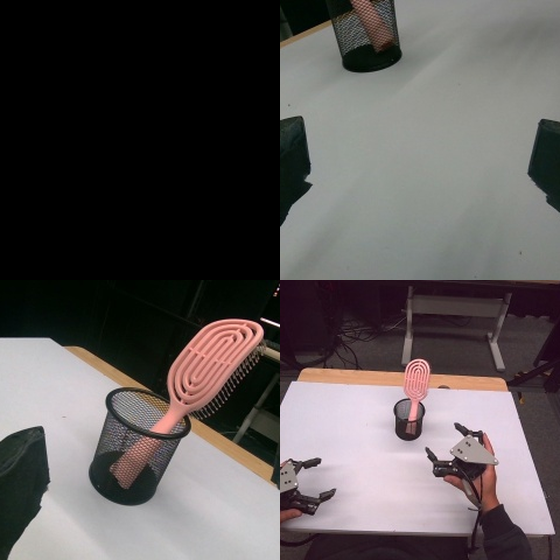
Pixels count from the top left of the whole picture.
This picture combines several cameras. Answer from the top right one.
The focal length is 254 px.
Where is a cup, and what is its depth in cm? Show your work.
Pixel: (366, 35)
Endpoints: (336, 37), (396, 29)
Size in the image = sqrt((396 - 336)**2 + (37 - 29)**2) = 61 px
True size ~ 7.6 cm
Depth = focal length * true size / size in the image = 254 * 7.6 / 61 = 31.6 cm
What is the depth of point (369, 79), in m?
0.311
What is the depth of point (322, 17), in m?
1.850
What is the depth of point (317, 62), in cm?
37.8
